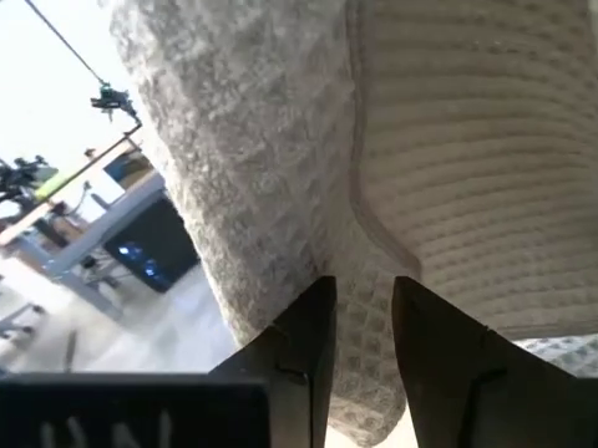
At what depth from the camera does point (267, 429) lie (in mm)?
36

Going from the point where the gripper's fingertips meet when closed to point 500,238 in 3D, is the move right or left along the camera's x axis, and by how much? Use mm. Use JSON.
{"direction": "right", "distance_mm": 58}

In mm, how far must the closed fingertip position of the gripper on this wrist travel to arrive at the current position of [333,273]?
12

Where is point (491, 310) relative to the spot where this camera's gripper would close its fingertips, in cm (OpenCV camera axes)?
(5.7, 1.4, 4.5)

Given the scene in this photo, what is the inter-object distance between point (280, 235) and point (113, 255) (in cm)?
273.2

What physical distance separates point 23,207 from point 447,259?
3193mm

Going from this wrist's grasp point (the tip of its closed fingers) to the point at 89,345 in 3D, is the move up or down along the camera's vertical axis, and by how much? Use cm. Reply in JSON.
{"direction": "down", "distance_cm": 79.4}

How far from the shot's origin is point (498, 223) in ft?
0.480

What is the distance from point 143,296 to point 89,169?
913 mm

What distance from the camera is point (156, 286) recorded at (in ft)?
8.878

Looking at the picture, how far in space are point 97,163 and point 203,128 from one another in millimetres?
2784

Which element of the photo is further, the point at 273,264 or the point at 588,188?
the point at 588,188

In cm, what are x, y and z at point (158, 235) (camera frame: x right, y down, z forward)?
(-88.4, 7.5, 264.0)

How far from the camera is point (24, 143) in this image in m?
2.974

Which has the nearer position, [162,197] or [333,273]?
[333,273]

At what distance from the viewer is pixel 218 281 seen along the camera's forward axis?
0.103 meters

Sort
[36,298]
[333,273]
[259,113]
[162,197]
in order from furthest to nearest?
[36,298]
[162,197]
[333,273]
[259,113]

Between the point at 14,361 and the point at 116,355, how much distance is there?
5.219 ft

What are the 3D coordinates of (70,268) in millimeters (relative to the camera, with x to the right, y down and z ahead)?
(-1469, 286, 2712)

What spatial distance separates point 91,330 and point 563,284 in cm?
331.5

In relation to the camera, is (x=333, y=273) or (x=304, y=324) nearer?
(x=304, y=324)

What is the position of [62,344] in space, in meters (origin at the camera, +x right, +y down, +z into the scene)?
(-1.737, 0.889, 3.098)

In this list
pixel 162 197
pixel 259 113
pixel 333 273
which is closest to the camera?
pixel 259 113

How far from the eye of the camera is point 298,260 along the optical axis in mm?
104

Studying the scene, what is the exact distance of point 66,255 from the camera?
105.04 inches

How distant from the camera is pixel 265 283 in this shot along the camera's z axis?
10.3 cm

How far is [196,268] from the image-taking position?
2.729 metres
